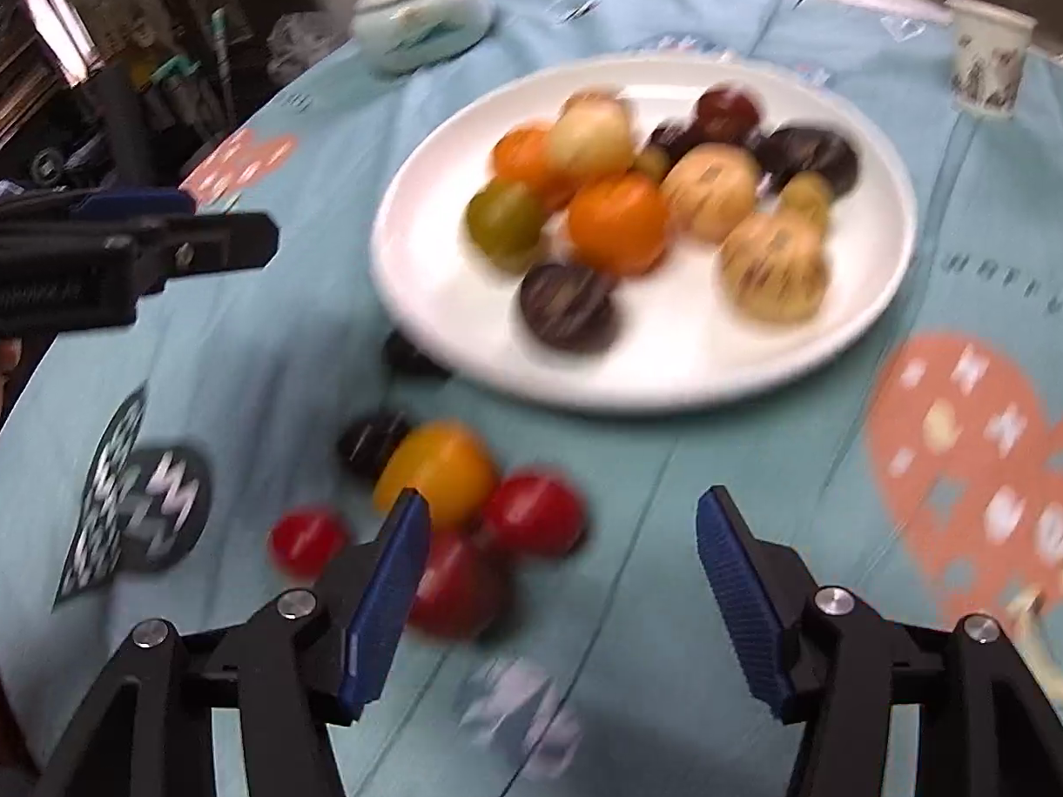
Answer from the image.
Reading the photo as a north-up map, which of the red fruit seen at (537, 514) or the paper cup would you reach first when walking in from its southern edge?
Answer:
the red fruit
Which of the paper cup or the red fruit seen at (537, 514) could the wrist camera touch with a longer straight move?
Answer:
the paper cup
Which way in the image would the paper cup need to slide to cover the red fruit seen at (537, 514), left or right?
Answer:
left
With the origin at the paper cup and x increasing to the right in the image, is the red fruit seen at (537, 514)'s x coordinate positive or negative?
Answer:
negative
